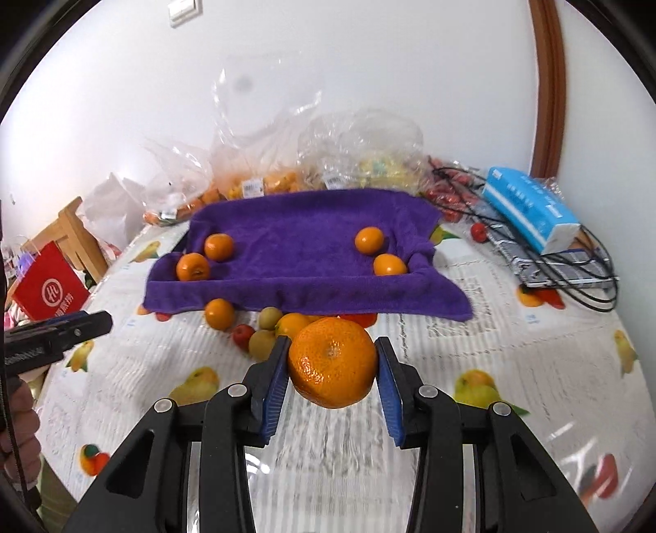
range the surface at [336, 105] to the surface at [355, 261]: 35.7 cm
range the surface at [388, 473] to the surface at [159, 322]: 29.5 cm
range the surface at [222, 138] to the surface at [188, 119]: 33.1 cm
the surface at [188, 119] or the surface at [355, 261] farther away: the surface at [188, 119]
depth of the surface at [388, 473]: 13.3 cm
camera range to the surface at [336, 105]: 42.7 cm
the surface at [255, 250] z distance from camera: 33.4 cm
